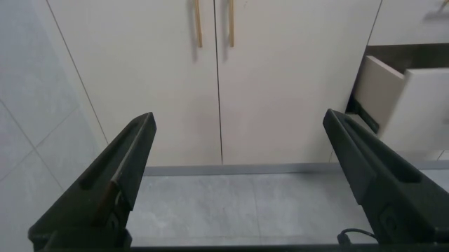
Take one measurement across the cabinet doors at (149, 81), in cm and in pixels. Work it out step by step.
Real size ~ 39.7 cm
Endpoints: (83, 84), (216, 78)
Size in pixels = sqrt((216 - 83)**2 + (84 - 78)**2) = 133 px
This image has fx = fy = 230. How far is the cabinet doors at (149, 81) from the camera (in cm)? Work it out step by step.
Distance = focal length * real size / size in pixels = 230 * 39.7 / 133 = 68.7 cm
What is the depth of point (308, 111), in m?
0.77
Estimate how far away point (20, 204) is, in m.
0.49
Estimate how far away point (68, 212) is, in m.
0.07
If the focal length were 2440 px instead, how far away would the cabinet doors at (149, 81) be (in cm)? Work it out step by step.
Distance = focal length * real size / size in pixels = 2440 * 39.7 / 133 = 728.3 cm
